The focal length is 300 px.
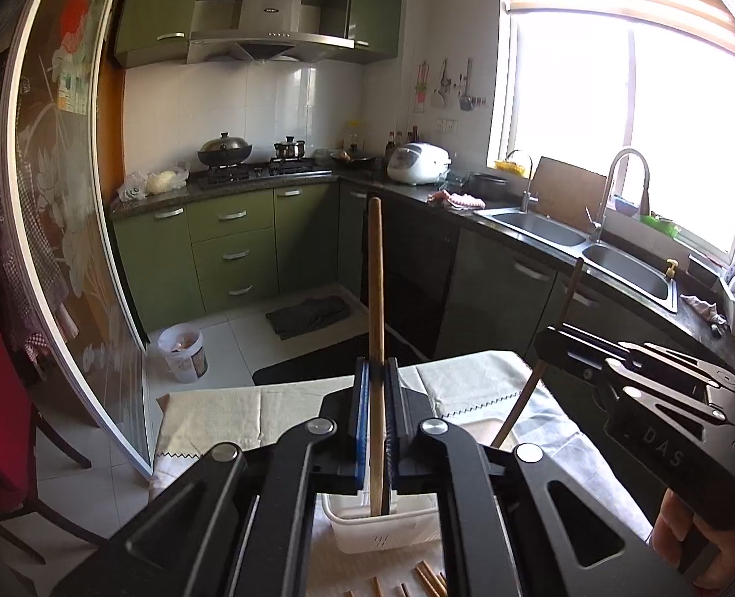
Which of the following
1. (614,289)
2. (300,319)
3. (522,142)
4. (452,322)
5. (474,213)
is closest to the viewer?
(614,289)

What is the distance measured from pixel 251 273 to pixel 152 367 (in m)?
0.788

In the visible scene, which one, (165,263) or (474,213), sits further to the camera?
(165,263)

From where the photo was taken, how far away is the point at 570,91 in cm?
98.7

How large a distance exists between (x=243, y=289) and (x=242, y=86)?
52.38 inches

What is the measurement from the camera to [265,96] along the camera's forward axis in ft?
5.304

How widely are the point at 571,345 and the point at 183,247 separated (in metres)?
1.618

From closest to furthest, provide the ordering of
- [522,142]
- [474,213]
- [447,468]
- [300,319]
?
[447,468], [474,213], [522,142], [300,319]

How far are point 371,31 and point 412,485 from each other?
2.189m

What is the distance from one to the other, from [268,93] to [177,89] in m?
0.633

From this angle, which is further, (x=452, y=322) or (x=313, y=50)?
(x=313, y=50)

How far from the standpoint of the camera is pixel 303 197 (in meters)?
1.588

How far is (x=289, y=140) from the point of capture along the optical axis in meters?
1.643

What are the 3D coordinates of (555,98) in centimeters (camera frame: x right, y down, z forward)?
(95.3, -101.6, 107.2)

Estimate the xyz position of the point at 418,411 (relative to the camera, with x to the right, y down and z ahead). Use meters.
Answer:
(0.016, 0.035, 0.089)

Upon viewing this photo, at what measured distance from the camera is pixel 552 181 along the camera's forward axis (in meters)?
1.142

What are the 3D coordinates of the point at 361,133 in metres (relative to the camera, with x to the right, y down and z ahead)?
(-0.048, -1.241, 2.056)

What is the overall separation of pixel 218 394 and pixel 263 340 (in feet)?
4.089

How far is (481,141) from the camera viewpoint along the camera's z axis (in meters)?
1.425

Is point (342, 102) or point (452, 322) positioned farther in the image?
point (342, 102)

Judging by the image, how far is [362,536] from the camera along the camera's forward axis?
0.174 metres

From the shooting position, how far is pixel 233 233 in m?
1.465

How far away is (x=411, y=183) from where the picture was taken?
1.439 metres
